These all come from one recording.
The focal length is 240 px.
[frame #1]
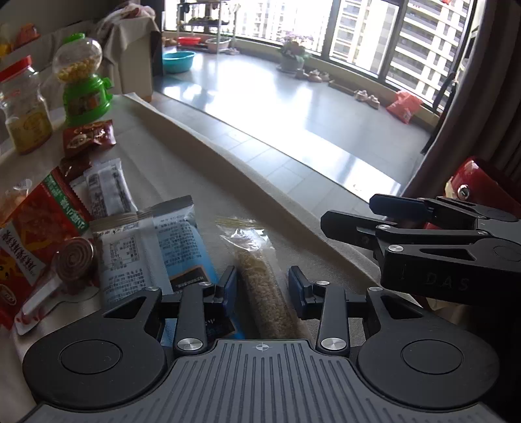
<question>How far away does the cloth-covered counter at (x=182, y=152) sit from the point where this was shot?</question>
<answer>25.7 centimeters</answer>
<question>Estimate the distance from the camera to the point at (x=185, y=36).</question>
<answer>283.2 centimeters</answer>
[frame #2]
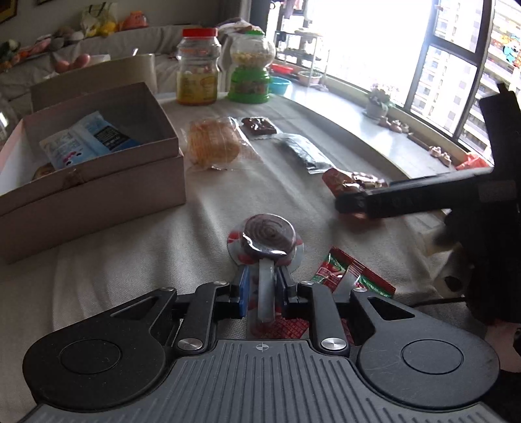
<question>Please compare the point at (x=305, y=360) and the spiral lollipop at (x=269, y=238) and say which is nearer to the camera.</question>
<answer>the point at (x=305, y=360)</answer>
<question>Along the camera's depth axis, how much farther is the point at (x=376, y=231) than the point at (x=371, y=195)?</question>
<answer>5.8 centimeters</answer>
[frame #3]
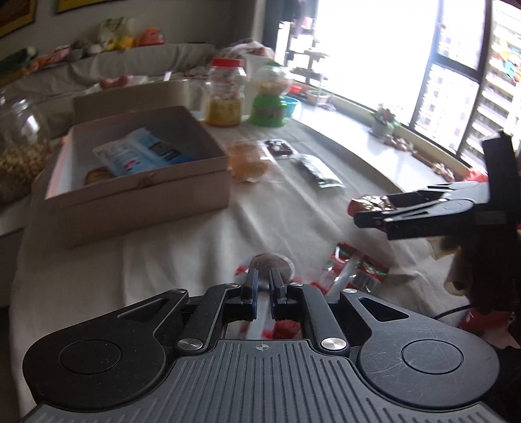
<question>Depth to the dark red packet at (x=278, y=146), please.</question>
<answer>43.5 centimeters</answer>
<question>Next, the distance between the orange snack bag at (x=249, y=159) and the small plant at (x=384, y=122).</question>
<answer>259.1 centimeters</answer>
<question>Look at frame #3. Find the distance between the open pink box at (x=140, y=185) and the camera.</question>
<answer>21.1 centimeters</answer>
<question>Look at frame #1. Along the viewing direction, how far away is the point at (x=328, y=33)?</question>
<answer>197.9 centimeters</answer>
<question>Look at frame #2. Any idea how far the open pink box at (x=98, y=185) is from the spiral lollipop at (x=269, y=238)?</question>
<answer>13.3 centimeters</answer>
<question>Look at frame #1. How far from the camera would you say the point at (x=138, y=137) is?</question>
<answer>27.3 centimeters</answer>
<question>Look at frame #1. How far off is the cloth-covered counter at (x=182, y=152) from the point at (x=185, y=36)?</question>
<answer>384.7 centimeters</answer>
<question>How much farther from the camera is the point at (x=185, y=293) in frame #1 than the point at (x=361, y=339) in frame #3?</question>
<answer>2.2 centimeters</answer>
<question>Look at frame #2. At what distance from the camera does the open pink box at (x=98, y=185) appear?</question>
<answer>15.2 centimeters</answer>
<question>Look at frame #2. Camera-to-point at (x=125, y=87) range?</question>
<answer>26.3 centimeters</answer>
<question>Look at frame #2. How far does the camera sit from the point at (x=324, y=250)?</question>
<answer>19.4 centimeters</answer>
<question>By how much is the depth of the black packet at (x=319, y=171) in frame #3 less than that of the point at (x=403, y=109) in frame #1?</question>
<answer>144.9 centimeters</answer>
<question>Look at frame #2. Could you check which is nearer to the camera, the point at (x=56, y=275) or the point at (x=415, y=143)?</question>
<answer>the point at (x=56, y=275)</answer>
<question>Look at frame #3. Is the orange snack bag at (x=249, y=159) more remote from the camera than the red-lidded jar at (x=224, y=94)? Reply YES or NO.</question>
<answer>NO</answer>
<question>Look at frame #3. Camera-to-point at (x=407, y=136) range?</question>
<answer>230.7 centimeters</answer>
